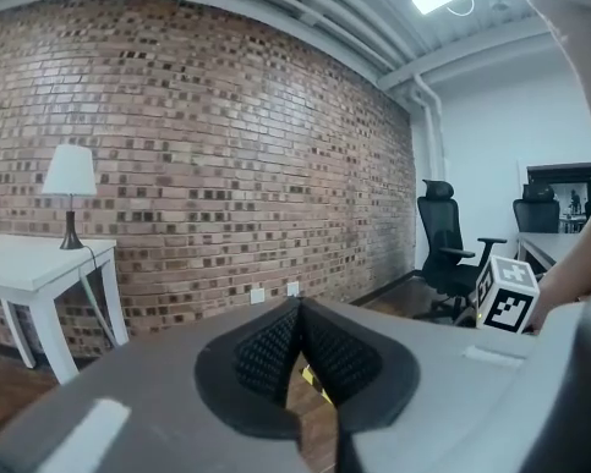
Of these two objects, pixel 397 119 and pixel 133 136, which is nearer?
pixel 133 136

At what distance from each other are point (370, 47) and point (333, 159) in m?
1.39

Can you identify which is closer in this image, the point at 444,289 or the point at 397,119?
the point at 444,289

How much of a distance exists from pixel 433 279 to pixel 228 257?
54.94 inches

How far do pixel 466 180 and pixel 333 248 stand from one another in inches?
72.54

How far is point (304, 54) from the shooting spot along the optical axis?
106.5 centimetres

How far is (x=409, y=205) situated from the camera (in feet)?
6.99

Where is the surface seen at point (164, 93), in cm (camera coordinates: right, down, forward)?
(-70.6, -72.9, 67.2)

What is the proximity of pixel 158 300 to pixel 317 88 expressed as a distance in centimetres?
179.5

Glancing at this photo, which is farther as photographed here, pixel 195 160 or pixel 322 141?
pixel 322 141

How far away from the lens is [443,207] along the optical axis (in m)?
1.27

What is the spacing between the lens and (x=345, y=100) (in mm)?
1356

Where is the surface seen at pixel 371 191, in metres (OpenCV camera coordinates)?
(0.728, -0.421, 1.644)

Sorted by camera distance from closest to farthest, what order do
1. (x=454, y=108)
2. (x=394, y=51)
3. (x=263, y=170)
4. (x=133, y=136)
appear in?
1. (x=133, y=136)
2. (x=263, y=170)
3. (x=394, y=51)
4. (x=454, y=108)

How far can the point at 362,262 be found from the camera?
166.5 cm

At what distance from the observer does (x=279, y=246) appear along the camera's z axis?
1.18 metres

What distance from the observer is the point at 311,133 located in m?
1.20

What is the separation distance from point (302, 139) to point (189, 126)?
0.74 meters

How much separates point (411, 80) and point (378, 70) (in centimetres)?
43.1

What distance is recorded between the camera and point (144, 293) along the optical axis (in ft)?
2.58

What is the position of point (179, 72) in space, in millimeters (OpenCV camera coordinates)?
(-664, -885, 679)

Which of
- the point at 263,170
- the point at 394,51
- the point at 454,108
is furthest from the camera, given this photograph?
the point at 454,108

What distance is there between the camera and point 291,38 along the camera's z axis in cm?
98.4
